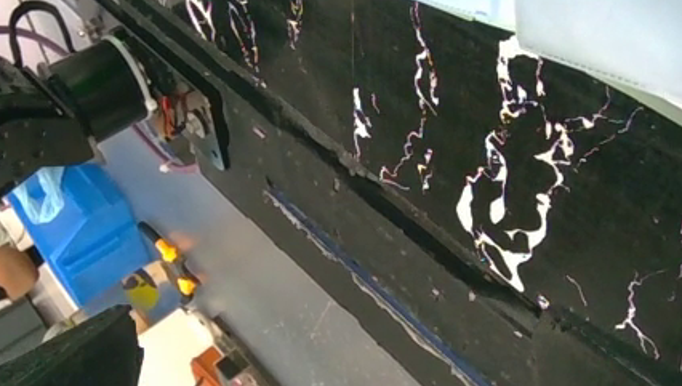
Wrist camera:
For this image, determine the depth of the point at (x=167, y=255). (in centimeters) I'd say 79.8cm.
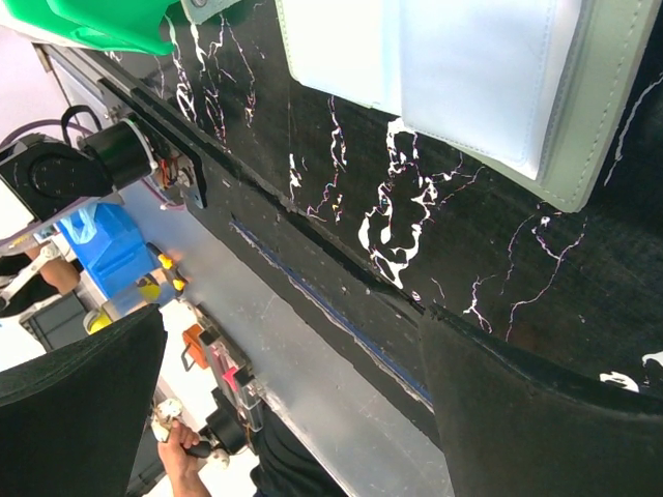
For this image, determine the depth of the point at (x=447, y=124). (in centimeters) I'd say 16.4cm.
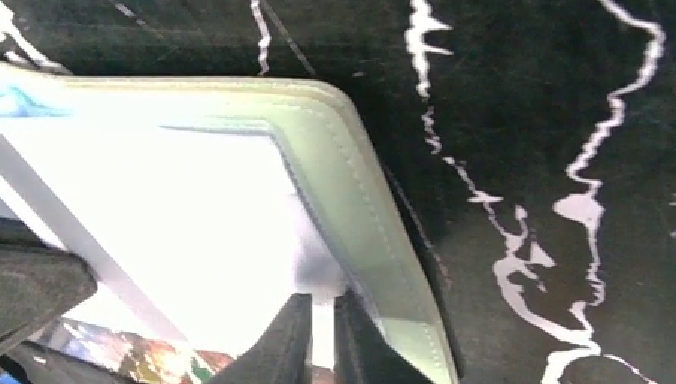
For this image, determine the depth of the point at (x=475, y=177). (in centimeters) I'd say 10.4cm.
